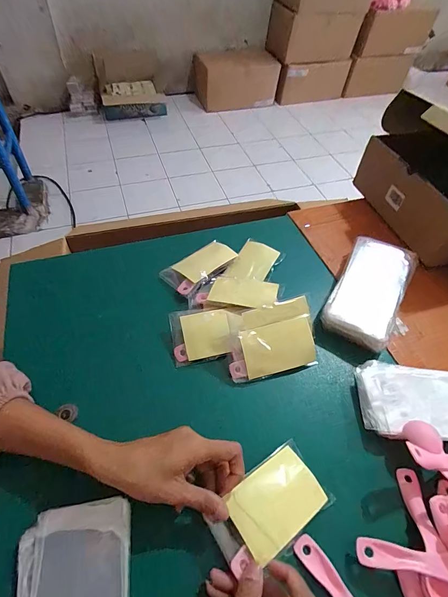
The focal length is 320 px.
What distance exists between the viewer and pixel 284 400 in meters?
0.39

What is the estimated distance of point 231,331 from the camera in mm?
409

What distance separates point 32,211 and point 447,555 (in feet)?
6.45

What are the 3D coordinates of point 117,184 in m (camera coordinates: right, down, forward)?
(-0.674, -0.724, 1.955)

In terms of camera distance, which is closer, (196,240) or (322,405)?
(322,405)

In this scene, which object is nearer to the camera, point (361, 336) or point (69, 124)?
point (361, 336)

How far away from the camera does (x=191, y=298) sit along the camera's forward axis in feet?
1.47

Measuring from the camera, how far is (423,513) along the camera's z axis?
31.8cm

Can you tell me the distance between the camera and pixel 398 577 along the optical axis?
0.979 ft

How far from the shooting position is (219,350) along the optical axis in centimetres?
40.7

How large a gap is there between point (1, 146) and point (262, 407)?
179.3 cm

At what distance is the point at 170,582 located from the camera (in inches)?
10.99

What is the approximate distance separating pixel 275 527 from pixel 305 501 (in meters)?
0.04

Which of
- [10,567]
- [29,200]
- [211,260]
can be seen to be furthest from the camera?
[29,200]

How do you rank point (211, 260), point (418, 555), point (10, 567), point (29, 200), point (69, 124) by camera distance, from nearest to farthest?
1. point (418, 555)
2. point (10, 567)
3. point (211, 260)
4. point (29, 200)
5. point (69, 124)

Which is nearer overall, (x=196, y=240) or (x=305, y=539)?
(x=305, y=539)

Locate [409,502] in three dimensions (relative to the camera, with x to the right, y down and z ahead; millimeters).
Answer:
(184, 202, 327)

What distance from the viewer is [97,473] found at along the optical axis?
0.893 feet

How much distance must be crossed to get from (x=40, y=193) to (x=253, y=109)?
179.8 cm

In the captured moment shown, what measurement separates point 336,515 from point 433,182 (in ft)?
1.58

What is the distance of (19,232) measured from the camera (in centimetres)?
156.7

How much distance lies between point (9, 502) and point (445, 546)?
417mm

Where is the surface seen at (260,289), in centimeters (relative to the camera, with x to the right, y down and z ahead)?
(5.3, -1.4, 45.9)
